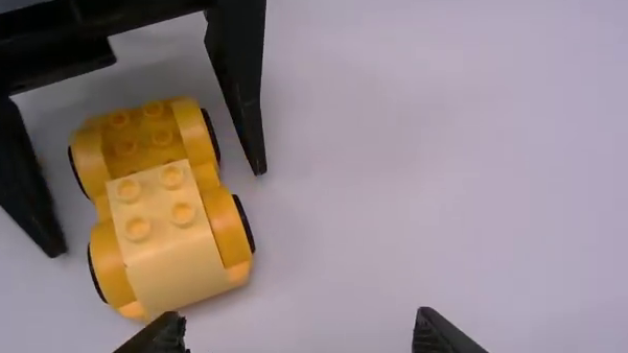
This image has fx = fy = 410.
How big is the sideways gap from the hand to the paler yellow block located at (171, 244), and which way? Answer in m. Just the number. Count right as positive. -0.046
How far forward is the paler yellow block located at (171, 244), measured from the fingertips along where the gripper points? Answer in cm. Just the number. 5.2
